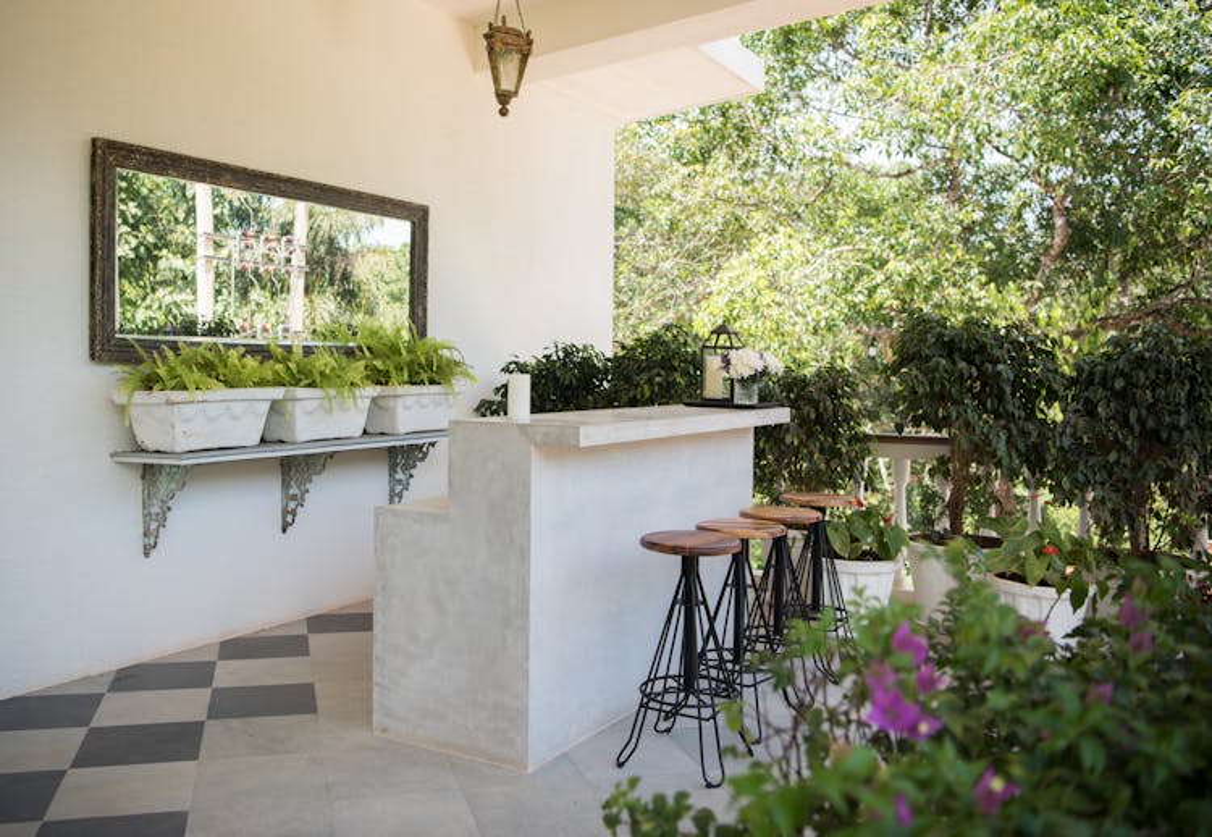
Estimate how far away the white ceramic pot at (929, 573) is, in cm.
473.0
